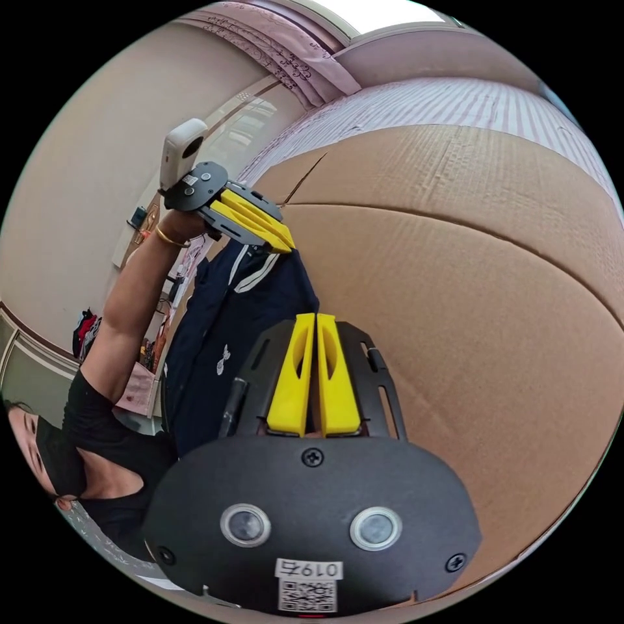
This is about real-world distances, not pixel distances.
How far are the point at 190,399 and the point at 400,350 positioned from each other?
0.743 meters

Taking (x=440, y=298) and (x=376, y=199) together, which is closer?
(x=440, y=298)

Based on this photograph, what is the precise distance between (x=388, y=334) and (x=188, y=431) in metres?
0.791

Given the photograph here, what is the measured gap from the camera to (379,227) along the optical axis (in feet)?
1.032

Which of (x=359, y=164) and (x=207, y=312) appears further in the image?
(x=207, y=312)

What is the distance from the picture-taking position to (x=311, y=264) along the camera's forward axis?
0.398 metres

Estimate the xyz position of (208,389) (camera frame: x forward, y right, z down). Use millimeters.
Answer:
(500, -341, 220)

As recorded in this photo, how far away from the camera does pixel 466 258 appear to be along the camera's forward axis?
0.659 feet

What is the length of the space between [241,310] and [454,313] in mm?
489

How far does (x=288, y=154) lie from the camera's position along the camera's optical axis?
1.105m

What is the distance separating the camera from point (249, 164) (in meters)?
1.801

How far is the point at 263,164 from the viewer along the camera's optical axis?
4.772 ft

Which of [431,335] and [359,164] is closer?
[431,335]

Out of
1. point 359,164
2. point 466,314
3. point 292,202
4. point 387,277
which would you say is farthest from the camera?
point 292,202

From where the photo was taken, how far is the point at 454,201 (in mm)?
227

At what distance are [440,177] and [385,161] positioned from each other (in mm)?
189

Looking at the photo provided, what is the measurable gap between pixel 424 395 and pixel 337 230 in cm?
36.2

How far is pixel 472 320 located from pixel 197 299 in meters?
1.046

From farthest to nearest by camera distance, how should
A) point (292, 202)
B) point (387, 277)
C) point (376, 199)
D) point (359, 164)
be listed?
point (292, 202) > point (359, 164) > point (376, 199) > point (387, 277)

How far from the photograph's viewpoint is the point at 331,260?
362mm

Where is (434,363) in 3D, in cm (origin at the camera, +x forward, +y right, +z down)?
(19.4, 14.6, 5.3)

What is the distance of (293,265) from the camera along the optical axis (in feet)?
1.331

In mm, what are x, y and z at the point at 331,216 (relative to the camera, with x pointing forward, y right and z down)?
(420, 39, -260)
